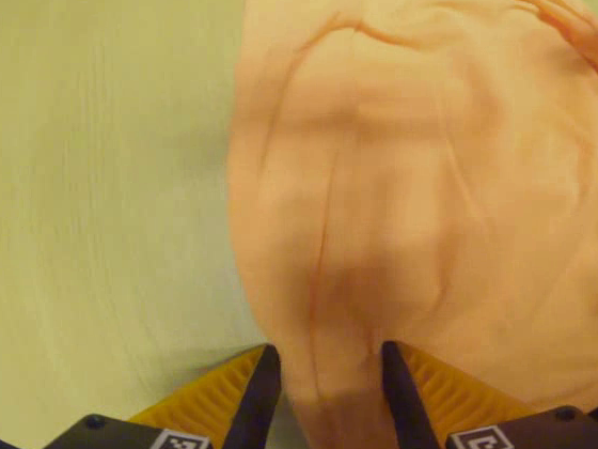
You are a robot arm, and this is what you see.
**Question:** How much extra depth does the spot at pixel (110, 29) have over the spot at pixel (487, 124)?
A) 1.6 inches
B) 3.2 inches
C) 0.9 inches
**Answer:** A

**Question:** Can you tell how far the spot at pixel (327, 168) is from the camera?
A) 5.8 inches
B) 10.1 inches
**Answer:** A

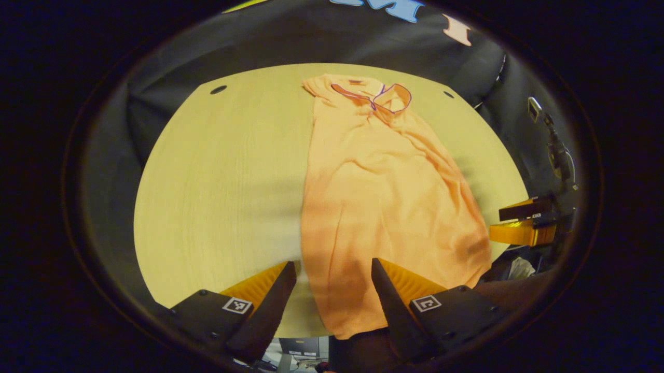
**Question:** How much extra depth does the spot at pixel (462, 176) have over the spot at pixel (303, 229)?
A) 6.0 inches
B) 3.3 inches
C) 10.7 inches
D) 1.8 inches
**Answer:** D

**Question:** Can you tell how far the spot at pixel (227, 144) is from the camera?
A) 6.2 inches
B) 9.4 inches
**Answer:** B

